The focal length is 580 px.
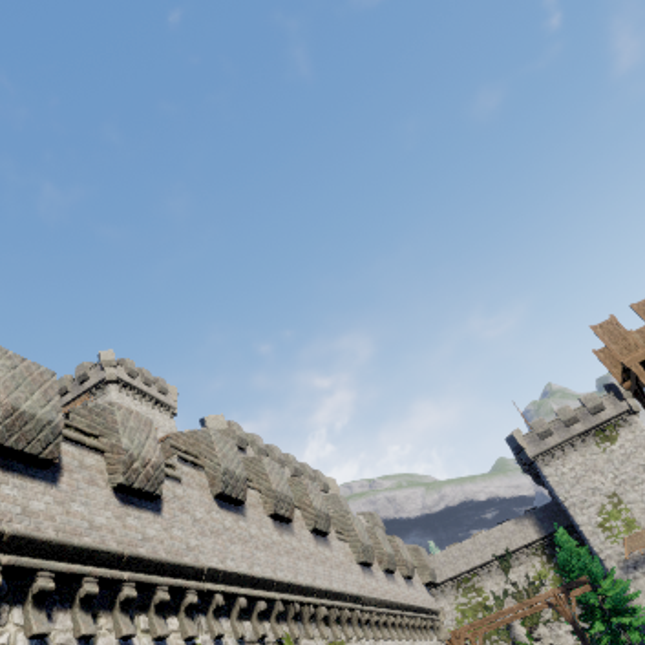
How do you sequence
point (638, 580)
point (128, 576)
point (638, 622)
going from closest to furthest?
point (128, 576) < point (638, 622) < point (638, 580)

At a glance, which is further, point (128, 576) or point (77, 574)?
point (128, 576)

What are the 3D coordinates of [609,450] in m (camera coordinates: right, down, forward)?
(25.77, 12.06, 59.43)

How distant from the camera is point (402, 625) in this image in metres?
24.5

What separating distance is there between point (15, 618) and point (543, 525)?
60.7m

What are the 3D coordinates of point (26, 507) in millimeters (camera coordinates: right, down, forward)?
(-4634, 2885, 8368)

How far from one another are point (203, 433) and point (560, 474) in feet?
173

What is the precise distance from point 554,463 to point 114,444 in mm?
56887

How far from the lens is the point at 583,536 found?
57147 mm

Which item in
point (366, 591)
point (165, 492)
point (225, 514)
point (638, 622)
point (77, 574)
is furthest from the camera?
point (638, 622)

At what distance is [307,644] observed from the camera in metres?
15.8

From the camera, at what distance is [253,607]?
13805mm

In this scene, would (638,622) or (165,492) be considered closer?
(165,492)

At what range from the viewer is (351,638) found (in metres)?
18.6

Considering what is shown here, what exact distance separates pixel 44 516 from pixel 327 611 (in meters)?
11.9

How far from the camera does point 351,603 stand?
64.5 ft

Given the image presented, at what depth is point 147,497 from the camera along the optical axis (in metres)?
11.5

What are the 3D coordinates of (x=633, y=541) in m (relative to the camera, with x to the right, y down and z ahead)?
(25.98, 19.09, 55.31)

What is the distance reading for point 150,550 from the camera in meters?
10.7

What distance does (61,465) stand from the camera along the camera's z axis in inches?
381

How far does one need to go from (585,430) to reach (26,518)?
197 feet

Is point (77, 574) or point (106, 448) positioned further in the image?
point (106, 448)

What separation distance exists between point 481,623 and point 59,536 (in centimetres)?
3171
